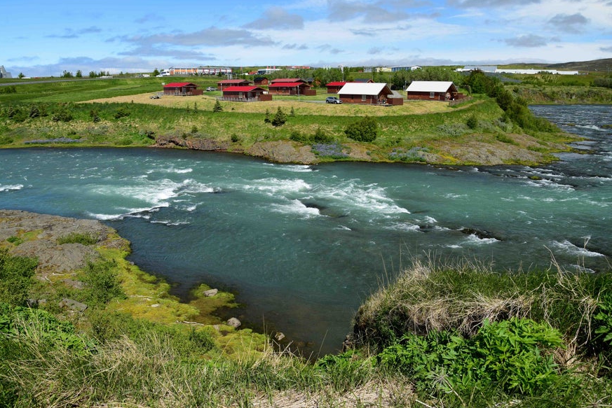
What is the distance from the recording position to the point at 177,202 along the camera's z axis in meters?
47.0

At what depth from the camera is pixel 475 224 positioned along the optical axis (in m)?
39.4

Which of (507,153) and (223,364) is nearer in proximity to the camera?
(223,364)

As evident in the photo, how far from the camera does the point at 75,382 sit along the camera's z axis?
11.0 m

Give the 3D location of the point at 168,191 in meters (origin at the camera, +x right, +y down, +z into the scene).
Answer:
(-16.23, -1.49, 51.19)

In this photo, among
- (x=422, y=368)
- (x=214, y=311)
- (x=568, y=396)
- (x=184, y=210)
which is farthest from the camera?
(x=184, y=210)

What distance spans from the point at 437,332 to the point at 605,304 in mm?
4722

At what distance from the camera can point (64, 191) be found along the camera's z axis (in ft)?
169

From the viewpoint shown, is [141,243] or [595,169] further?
[595,169]

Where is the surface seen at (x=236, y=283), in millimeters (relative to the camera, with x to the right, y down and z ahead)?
(-4761, 5431, 29759)

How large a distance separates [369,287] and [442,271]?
10.2 meters

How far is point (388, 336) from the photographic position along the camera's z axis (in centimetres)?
1660

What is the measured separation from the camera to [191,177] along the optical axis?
57.7 m

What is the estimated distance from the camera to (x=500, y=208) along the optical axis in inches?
1716

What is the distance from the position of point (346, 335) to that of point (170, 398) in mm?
13611

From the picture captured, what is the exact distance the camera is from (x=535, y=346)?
1098cm

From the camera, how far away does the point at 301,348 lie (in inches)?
894

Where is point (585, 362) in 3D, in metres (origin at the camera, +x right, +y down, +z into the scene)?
(7.25, 4.14, 11.31)

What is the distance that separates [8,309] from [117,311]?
340 inches

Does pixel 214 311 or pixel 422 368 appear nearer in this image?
pixel 422 368

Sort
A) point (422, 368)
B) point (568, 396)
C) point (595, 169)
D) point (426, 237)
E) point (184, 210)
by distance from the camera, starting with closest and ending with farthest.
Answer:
point (568, 396)
point (422, 368)
point (426, 237)
point (184, 210)
point (595, 169)

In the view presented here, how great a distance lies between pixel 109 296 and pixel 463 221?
99.1 feet

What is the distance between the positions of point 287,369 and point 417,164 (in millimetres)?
55823
